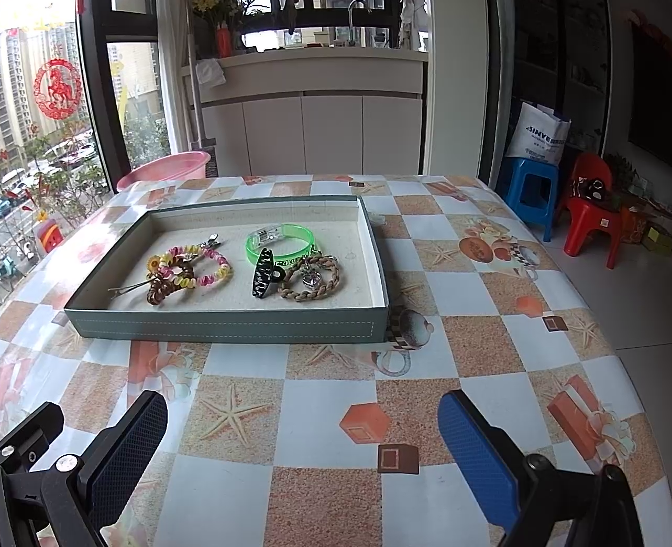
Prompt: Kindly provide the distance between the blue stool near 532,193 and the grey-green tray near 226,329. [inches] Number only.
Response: 72

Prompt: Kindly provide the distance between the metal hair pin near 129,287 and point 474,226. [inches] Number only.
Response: 16

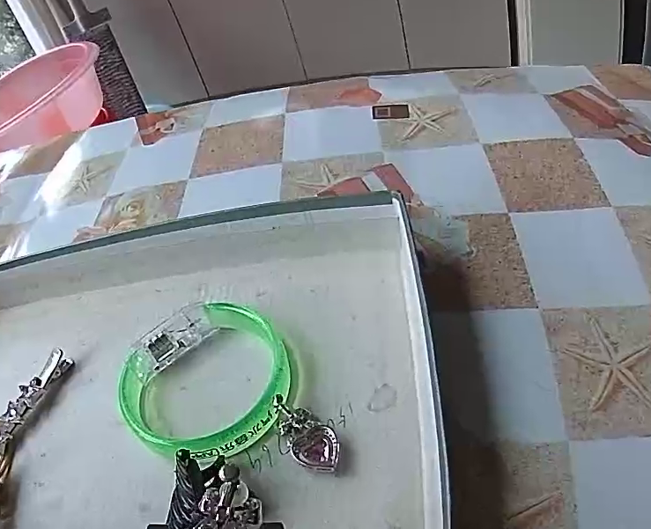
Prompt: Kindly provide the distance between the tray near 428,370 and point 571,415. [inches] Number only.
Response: 3

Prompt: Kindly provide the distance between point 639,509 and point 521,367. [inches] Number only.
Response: 3

